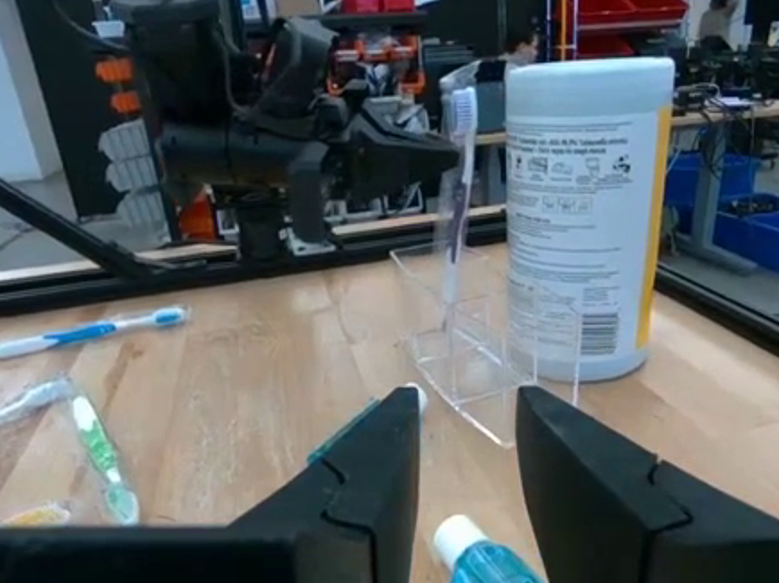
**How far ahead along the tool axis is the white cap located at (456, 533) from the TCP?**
~12.4cm

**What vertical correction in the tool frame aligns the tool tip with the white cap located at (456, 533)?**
14.0cm down

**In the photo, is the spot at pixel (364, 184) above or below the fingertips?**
above

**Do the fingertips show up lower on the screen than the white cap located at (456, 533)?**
no

